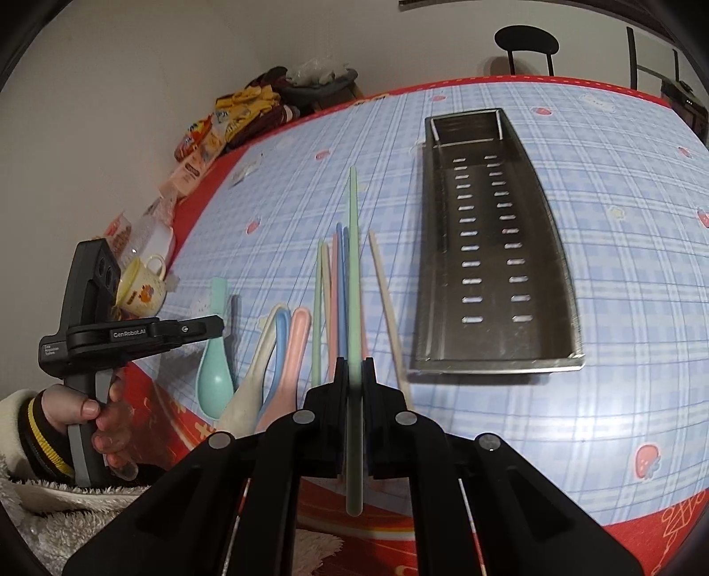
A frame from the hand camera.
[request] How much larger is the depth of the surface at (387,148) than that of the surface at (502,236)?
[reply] about 135 millimeters
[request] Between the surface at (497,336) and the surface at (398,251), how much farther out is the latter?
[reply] about 74 millimeters
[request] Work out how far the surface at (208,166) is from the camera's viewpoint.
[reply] about 724 millimeters
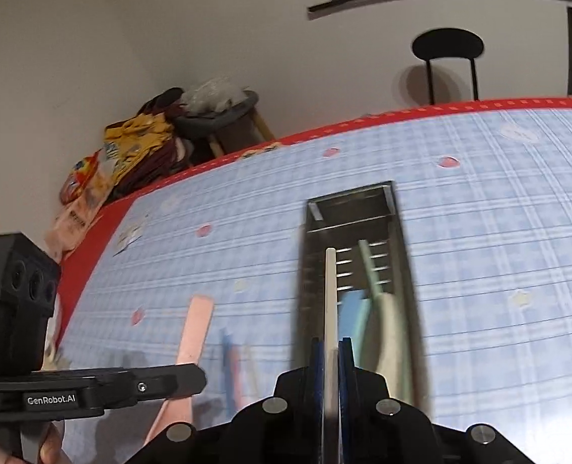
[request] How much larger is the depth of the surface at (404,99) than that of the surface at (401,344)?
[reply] about 915 millimeters
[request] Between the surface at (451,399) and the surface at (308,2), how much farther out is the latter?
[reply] about 745 millimeters
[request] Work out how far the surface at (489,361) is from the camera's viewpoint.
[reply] about 178 millimeters
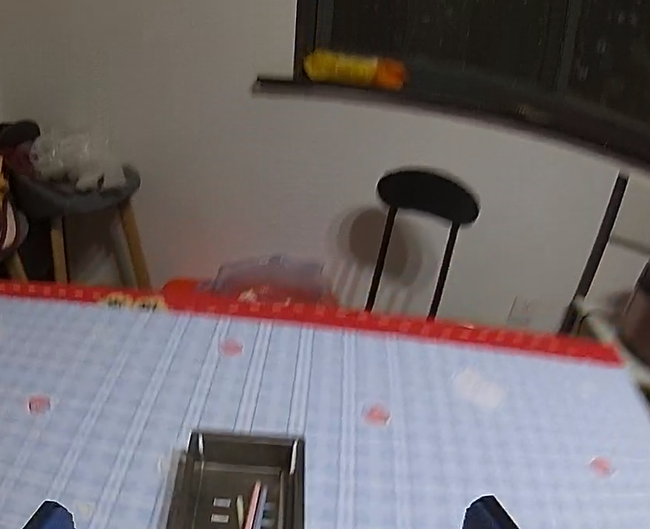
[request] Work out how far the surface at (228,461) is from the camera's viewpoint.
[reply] about 390 millimeters
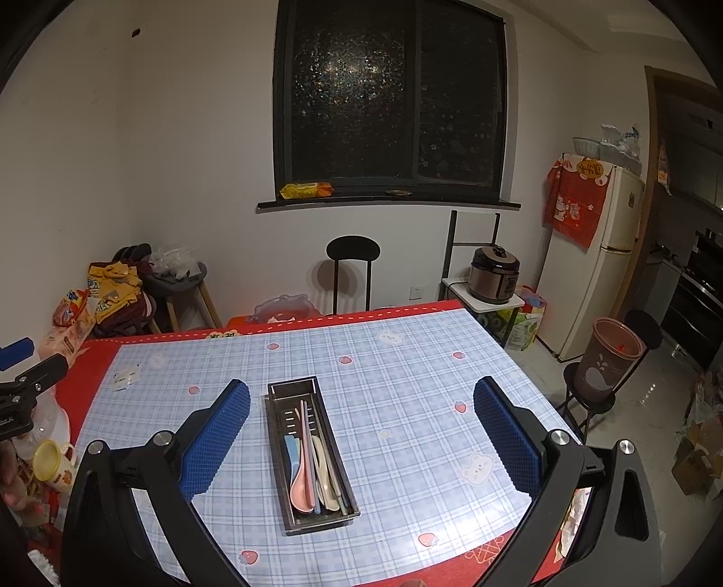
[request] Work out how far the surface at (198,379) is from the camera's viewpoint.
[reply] about 535 millimeters
